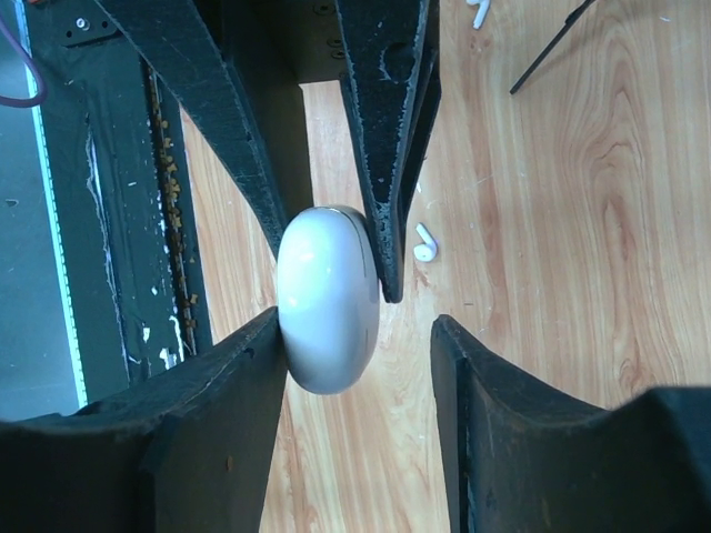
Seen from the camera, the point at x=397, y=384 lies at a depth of 41.5 centimetres.
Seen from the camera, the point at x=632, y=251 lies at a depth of 35.8 centimetres.
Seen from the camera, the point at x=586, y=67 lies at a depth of 35.6 centimetres.
